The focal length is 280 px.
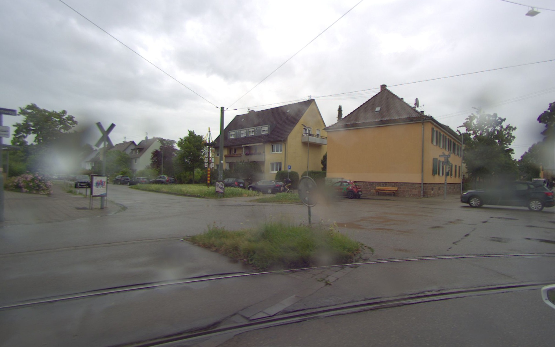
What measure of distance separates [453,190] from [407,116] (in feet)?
46.9

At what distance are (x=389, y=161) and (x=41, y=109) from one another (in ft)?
175

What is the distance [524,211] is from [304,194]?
12.3 meters

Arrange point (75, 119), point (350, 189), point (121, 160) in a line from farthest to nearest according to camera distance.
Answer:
point (121, 160) > point (75, 119) > point (350, 189)

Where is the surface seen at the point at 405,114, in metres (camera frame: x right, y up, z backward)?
(11.64, 5.43, -26.40)

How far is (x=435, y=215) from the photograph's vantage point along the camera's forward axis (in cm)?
1126

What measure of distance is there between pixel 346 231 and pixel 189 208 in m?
20.5

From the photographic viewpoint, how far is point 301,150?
43.0 meters

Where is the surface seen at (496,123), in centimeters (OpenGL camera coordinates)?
(3175, 729, -4168)

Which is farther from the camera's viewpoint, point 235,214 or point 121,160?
point 121,160

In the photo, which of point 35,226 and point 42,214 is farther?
point 42,214

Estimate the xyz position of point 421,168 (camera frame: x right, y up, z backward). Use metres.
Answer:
(12.60, 0.65, -25.36)

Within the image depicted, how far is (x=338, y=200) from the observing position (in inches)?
708

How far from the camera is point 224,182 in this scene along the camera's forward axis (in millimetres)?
23956

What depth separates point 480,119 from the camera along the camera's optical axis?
140 feet

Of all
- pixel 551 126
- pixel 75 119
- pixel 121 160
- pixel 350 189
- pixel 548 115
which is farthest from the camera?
pixel 121 160

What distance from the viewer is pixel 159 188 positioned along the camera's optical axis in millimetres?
27118

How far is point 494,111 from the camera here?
40904mm

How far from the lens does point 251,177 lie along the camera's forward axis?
40.5 meters

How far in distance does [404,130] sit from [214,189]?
17854mm

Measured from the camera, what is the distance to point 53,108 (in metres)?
50.2

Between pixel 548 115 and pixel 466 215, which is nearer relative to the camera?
pixel 466 215

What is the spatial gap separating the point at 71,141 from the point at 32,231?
56555mm
